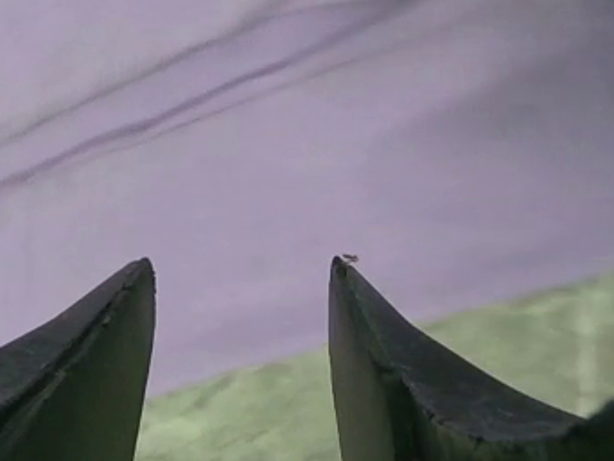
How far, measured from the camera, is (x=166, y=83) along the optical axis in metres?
0.235

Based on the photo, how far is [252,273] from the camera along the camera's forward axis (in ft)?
0.834

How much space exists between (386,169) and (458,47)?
0.145 ft

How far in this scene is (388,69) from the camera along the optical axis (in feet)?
0.718

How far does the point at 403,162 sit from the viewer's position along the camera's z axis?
22.9 centimetres

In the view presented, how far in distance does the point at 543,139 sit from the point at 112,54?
0.143m

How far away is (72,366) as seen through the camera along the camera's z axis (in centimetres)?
9.0

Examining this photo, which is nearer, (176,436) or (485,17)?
(485,17)

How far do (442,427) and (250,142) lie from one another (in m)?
0.178

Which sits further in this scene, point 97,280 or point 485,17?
point 97,280

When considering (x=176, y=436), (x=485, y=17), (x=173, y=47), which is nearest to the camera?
(x=485, y=17)

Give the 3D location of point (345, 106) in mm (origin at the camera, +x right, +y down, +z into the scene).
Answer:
(12, -40, 226)

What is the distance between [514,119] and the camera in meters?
0.217

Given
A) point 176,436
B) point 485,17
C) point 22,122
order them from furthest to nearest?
point 176,436, point 22,122, point 485,17

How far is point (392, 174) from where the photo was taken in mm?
231

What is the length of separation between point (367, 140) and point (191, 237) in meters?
0.074

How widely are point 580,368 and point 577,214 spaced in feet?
0.179

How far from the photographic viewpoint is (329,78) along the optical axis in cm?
22.3

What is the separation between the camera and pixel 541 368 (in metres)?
0.245

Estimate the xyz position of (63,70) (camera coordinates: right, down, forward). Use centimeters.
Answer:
(-8.6, -5.6, 24.2)

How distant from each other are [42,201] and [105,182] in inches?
1.16

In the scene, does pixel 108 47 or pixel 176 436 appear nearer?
pixel 108 47

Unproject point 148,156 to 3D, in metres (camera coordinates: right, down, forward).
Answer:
(-0.056, -0.026, 0.246)
